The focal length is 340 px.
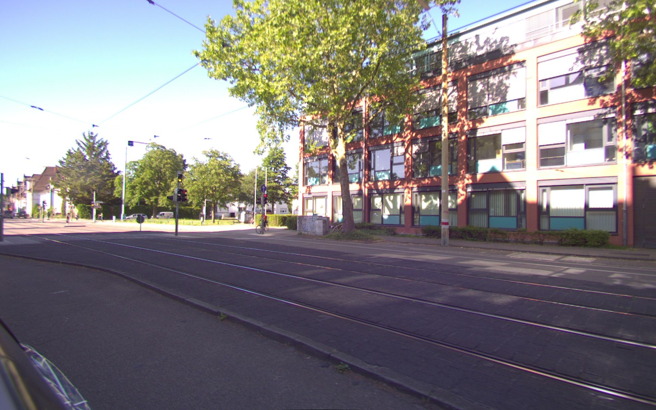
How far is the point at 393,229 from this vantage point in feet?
73.0

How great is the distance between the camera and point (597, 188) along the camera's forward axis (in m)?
16.4

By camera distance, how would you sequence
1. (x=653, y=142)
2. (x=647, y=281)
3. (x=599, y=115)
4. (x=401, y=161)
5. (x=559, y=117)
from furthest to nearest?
(x=401, y=161)
(x=559, y=117)
(x=599, y=115)
(x=653, y=142)
(x=647, y=281)

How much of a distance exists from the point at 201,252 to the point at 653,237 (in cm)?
1899

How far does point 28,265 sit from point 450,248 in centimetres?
1617

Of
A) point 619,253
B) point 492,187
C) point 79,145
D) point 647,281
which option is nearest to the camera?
point 647,281

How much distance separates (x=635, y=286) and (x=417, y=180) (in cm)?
1592

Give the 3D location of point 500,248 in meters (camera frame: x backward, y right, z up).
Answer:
(-16.03, 8.35, -2.03)

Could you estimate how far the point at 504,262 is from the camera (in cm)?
1167

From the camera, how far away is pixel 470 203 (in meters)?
20.6

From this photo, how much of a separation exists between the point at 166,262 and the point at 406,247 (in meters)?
11.5

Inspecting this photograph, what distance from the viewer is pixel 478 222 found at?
67.1 ft

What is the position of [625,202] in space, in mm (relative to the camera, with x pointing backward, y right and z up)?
(-15385, 13667, 40)

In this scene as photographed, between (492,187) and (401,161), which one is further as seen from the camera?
(401,161)

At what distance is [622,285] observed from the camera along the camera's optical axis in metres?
6.91

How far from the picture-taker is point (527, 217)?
715 inches

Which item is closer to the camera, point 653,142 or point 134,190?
point 653,142

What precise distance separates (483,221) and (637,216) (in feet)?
22.3

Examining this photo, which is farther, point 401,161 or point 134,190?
point 134,190

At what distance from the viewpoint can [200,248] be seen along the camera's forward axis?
1406cm

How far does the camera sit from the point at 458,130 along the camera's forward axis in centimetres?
2096

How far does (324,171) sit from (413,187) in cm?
1381

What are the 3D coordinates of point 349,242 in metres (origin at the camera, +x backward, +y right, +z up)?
(-19.56, 1.53, -2.17)
